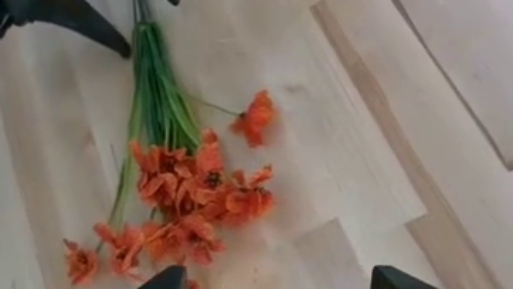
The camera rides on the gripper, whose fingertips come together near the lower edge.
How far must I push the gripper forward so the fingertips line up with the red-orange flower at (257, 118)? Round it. About 19 centimeters.
